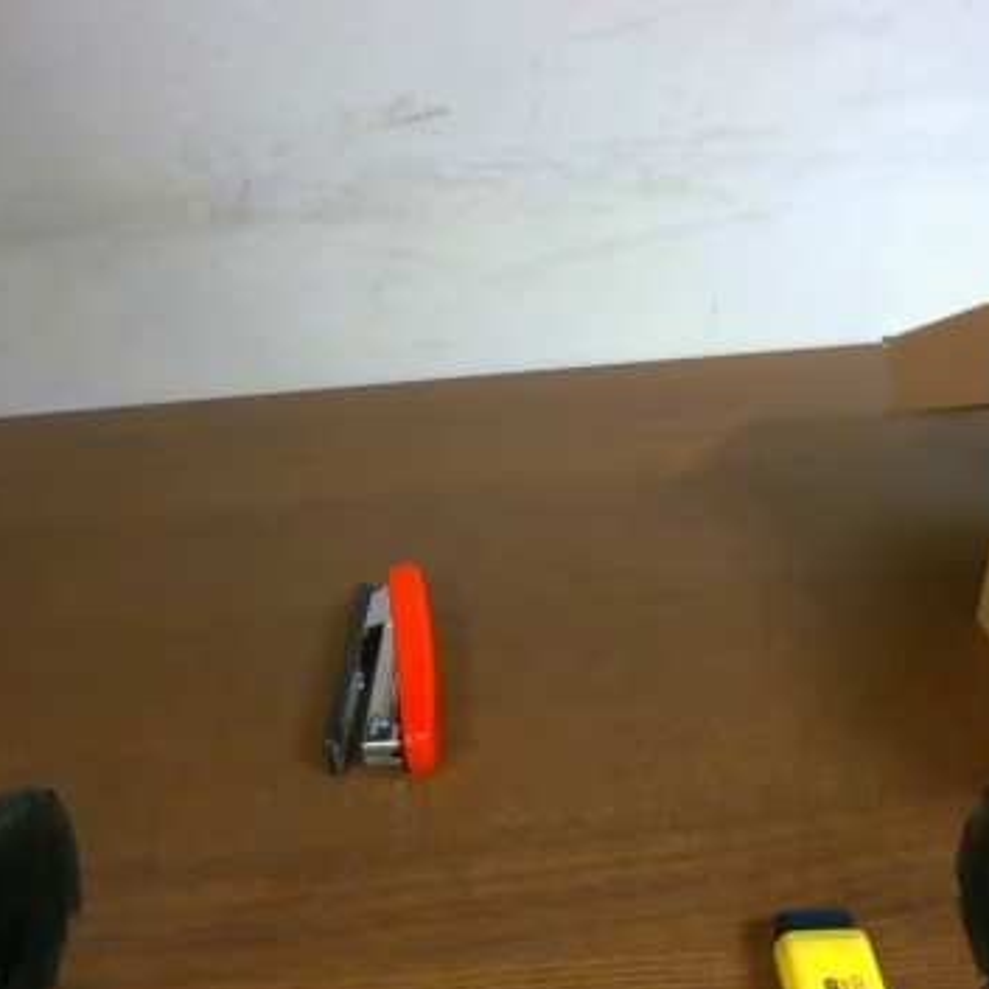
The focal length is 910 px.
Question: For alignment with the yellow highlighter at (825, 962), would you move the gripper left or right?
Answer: Right.

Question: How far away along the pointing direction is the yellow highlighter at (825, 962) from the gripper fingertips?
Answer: 9.3 centimetres.

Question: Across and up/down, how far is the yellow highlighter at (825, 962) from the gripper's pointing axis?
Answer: Right: 8.1 centimetres, down: 14.3 centimetres.

